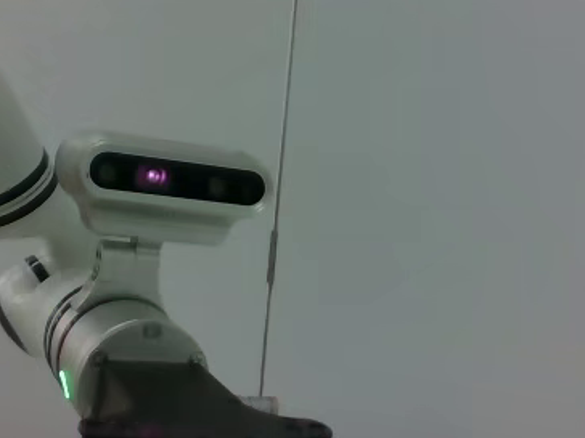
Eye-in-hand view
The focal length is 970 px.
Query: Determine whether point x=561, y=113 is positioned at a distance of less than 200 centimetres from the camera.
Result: yes
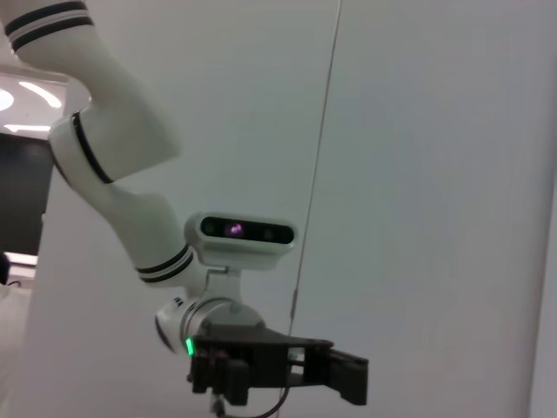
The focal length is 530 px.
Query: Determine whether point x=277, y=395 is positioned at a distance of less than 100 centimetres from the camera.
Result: yes
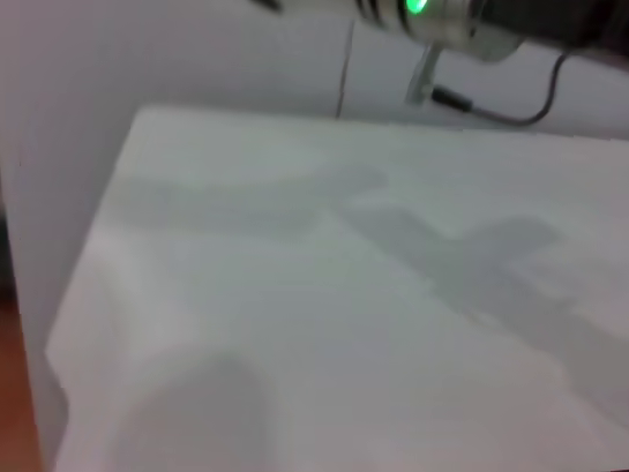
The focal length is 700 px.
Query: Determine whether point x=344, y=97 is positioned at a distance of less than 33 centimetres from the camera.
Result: no
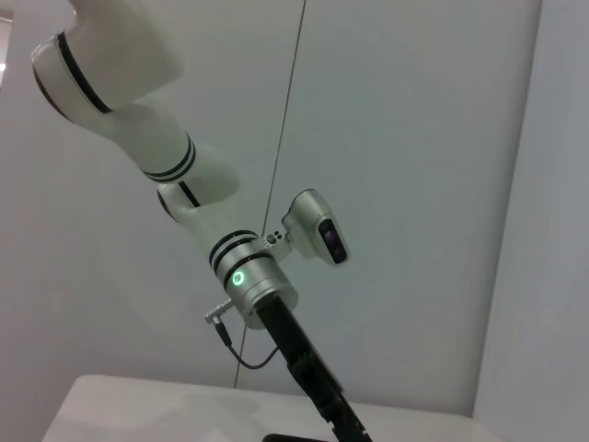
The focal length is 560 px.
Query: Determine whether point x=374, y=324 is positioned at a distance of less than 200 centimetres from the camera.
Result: yes
